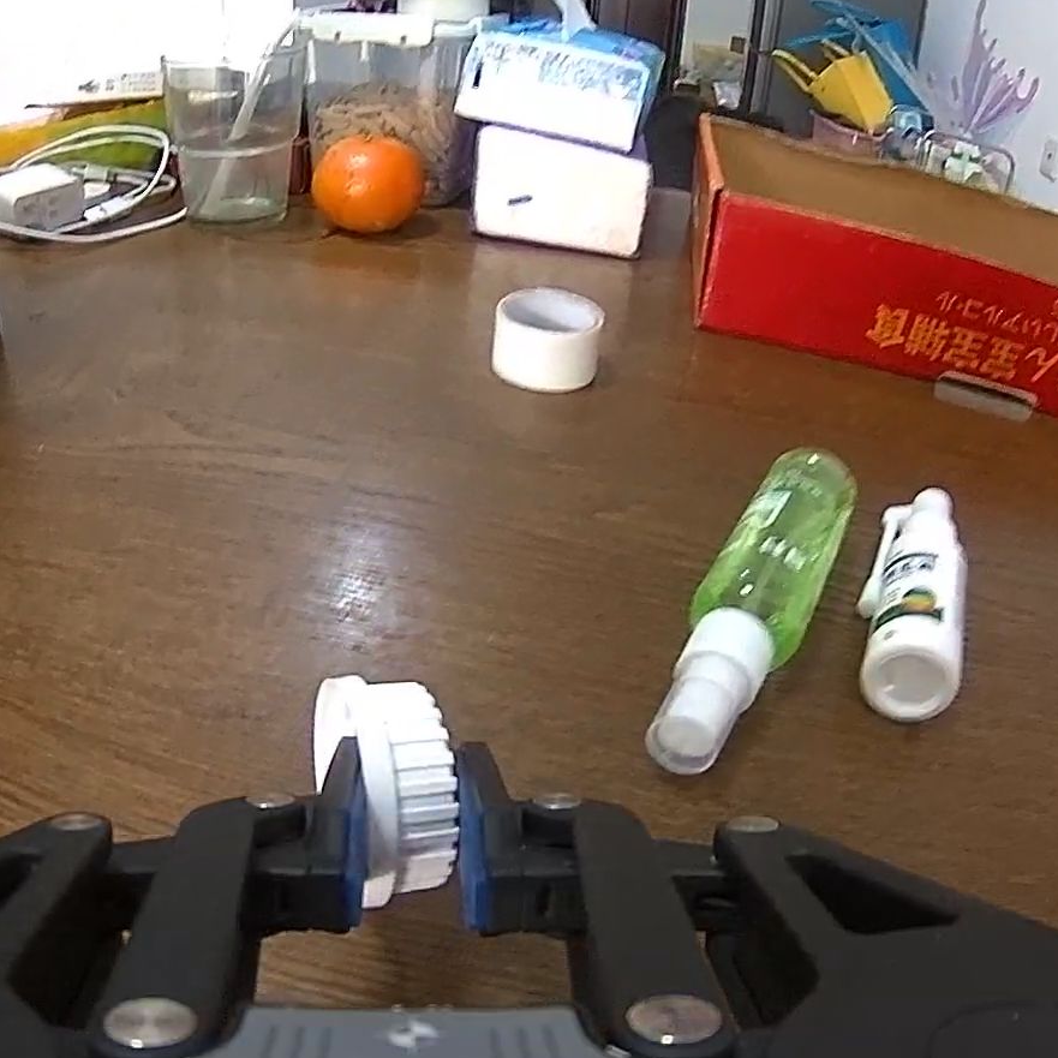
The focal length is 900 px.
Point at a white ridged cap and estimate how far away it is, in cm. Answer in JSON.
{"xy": [396, 723], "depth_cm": 13.7}
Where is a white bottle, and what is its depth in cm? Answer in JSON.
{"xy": [916, 587], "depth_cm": 22.5}
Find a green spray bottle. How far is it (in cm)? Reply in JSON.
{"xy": [751, 614], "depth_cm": 21.7}
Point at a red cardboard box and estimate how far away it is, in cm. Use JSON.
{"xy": [817, 251], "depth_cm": 37.1}
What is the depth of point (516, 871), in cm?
9.4
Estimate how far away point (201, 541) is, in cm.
27.2
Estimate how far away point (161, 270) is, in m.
0.448
